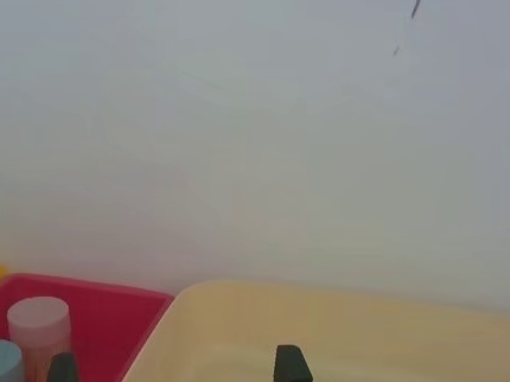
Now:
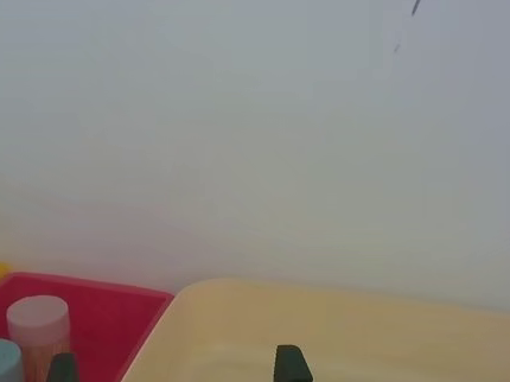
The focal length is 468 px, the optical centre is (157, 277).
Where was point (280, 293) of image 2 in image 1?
[280, 293]
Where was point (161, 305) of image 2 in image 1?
[162, 306]
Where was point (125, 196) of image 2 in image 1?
[124, 197]
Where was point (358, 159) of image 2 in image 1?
[357, 160]
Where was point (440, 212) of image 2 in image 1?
[439, 212]
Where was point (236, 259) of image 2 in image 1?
[236, 259]
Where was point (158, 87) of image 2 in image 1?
[157, 88]
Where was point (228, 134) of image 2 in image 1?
[227, 135]
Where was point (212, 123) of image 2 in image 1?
[212, 124]
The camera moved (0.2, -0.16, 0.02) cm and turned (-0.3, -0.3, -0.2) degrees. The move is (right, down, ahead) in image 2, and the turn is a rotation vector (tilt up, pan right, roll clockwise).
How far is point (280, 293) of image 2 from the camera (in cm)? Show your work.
Same point in image 1: (280, 293)
Lens distortion: small
Without the rotation = (280, 293) rotated by (0.3, 0.3, 0.2) degrees = (283, 291)
Shift in x = 283 − 280 = 3 px, too small to triangulate
Estimated depth ≈ 44.4 cm
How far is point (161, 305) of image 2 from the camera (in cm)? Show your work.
Same point in image 1: (162, 306)
Lens distortion: small
Without the rotation = (162, 306) rotated by (0.3, 0.3, 0.2) degrees = (164, 304)
Shift in x = 164 − 161 = 3 px, too small to triangulate
Estimated depth ≈ 41.8 cm
